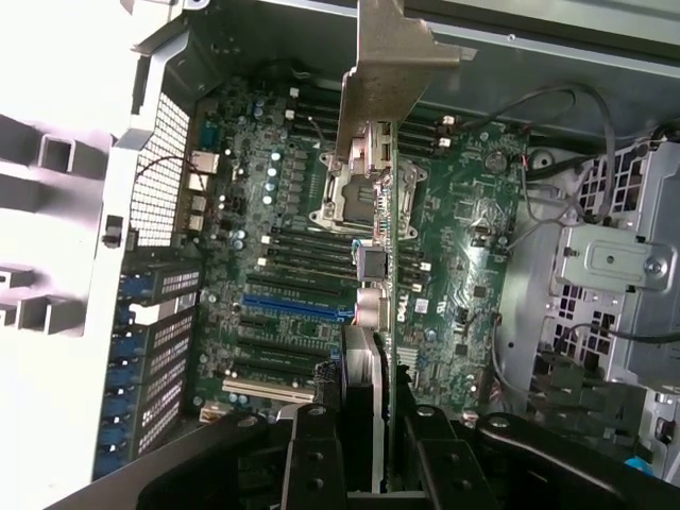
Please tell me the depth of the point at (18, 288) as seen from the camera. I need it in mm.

405 millimeters

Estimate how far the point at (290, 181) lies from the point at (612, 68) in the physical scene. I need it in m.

0.257 meters

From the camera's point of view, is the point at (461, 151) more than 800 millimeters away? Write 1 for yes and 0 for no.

0

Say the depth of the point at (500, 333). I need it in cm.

40.9 centimeters

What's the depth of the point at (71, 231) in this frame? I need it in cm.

40.6 centimeters

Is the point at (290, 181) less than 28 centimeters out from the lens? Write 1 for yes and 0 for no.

0

